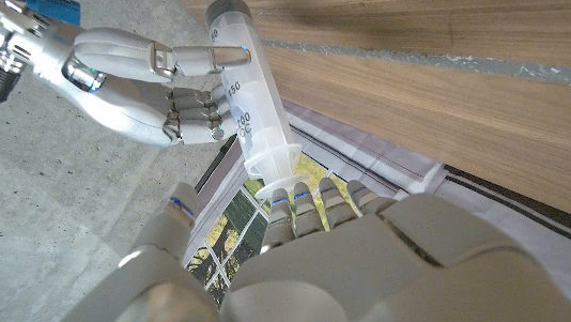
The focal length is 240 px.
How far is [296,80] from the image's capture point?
24.35 inches

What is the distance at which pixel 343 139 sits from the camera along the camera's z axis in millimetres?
629

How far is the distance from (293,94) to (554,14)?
598 millimetres

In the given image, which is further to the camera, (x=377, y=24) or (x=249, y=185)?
(x=249, y=185)

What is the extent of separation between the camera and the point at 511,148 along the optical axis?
0.973 ft

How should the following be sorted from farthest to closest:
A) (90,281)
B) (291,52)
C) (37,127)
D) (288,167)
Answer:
(90,281)
(37,127)
(291,52)
(288,167)

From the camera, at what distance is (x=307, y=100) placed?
0.695m

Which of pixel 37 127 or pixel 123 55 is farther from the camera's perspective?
pixel 37 127

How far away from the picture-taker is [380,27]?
0.288 meters

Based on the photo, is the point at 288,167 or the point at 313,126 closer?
the point at 288,167

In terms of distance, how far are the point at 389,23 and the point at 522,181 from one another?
0.299 meters

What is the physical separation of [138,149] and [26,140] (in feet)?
0.803

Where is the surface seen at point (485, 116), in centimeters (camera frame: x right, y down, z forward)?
(24.8, -5.1, 28.3)

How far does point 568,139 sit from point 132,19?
0.949m

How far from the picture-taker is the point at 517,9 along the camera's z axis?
17.9 centimetres

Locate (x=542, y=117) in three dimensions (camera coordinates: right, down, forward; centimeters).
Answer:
(26.6, -4.2, 23.3)

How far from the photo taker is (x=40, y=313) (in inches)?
32.42

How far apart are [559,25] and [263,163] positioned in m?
0.238

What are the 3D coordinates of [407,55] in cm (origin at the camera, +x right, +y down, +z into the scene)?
(15.1, -11.9, 29.3)

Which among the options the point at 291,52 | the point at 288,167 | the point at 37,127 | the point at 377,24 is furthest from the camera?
the point at 37,127

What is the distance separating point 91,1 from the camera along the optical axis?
2.247 feet

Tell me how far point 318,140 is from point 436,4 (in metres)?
0.467

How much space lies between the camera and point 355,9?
11.48 inches
